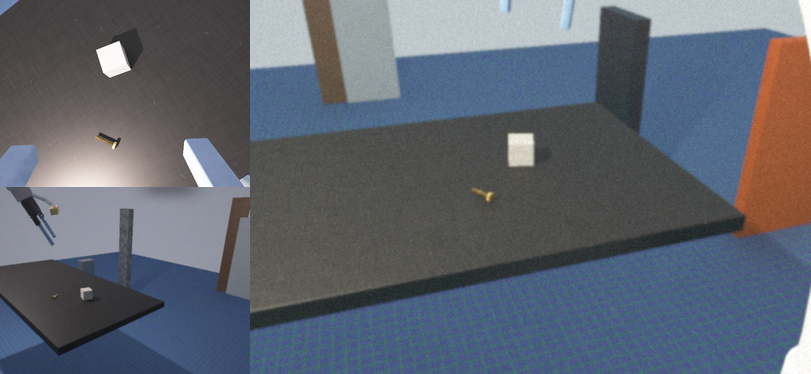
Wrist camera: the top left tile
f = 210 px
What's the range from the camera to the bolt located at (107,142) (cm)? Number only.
37.6
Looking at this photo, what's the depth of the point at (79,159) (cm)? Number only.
39.2
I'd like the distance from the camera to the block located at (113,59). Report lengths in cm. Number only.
35.7
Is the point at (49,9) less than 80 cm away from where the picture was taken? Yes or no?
Yes
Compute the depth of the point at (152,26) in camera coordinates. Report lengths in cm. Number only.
39.7
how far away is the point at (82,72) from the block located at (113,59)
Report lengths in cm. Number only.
8.7
